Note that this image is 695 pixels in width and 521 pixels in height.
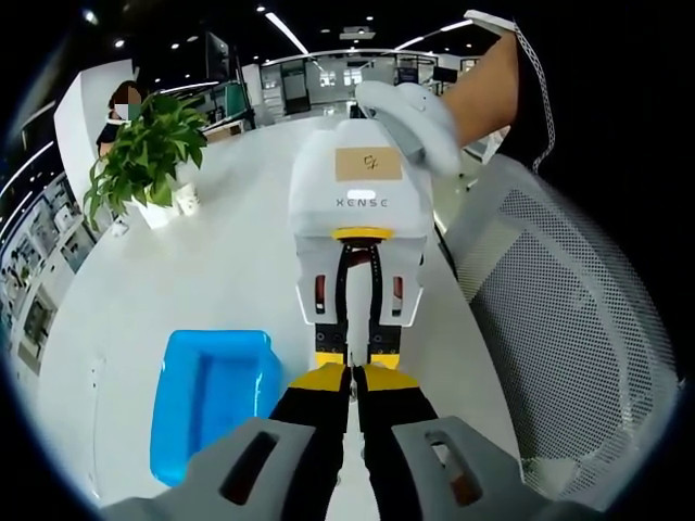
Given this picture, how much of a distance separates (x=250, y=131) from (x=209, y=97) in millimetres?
5191

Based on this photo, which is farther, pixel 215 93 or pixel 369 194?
pixel 215 93

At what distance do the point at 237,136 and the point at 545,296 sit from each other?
1.74m

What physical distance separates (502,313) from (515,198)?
0.471ft

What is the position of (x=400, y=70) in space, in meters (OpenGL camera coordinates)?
(1.174, 4.668, -4.044)

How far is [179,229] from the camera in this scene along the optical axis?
1.401ft

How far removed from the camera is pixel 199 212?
474 mm

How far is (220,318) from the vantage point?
0.25 m

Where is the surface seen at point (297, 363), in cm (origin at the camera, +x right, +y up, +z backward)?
(-5.6, -10.3, -21.2)

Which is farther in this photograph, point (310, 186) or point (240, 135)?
point (240, 135)

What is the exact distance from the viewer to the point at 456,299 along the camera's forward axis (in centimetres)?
25.4

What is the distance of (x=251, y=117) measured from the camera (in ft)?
4.41

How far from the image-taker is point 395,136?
8.6 cm

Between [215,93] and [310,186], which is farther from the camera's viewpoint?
[215,93]

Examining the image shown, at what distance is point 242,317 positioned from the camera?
0.26 metres

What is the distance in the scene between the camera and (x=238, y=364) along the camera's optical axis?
0.21 metres

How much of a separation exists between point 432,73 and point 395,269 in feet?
17.44

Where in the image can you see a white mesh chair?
[565, 327]
